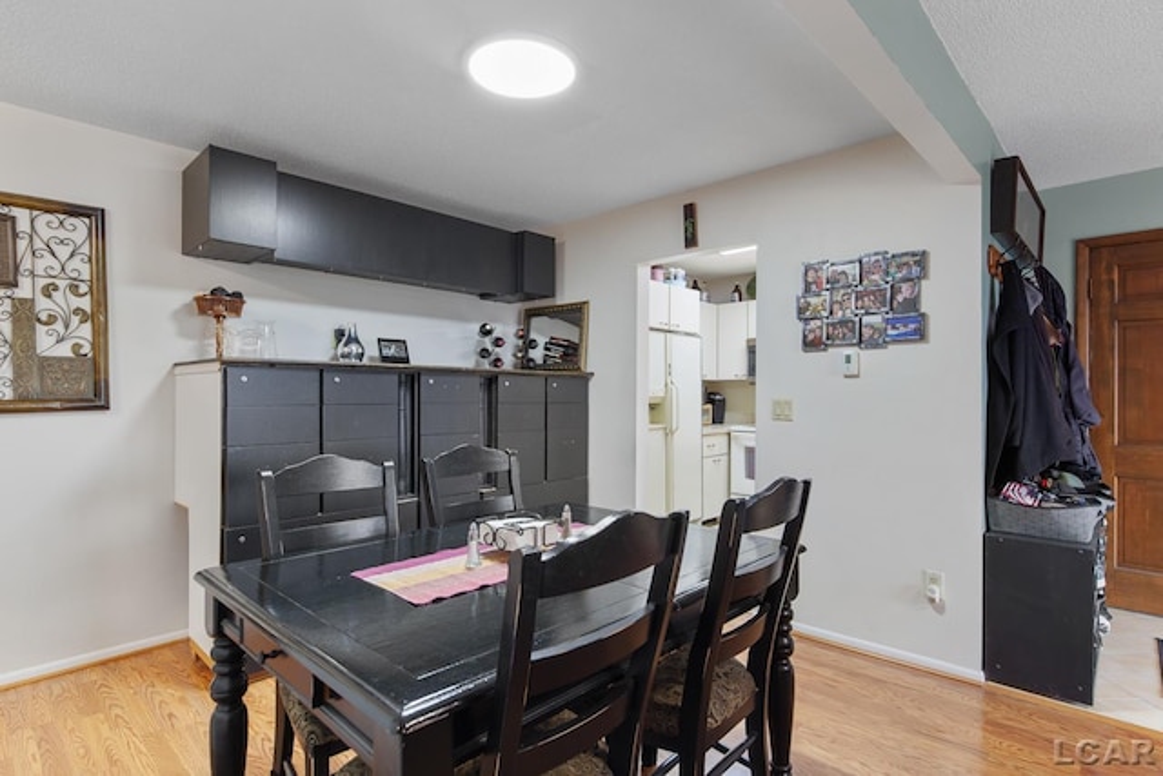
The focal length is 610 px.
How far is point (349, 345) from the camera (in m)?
3.381
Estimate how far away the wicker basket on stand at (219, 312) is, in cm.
291.0
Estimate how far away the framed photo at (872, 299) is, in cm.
282.2
